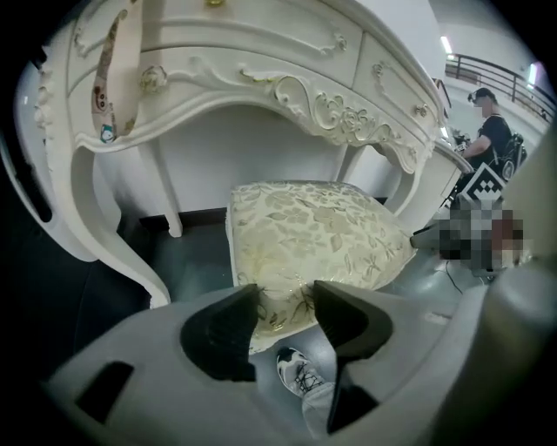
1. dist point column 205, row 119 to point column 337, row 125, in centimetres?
48 centimetres
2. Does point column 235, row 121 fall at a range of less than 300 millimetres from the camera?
No
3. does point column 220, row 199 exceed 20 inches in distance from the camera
Yes
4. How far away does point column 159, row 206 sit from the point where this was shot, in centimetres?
49 centimetres
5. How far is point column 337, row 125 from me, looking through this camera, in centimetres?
16 centimetres
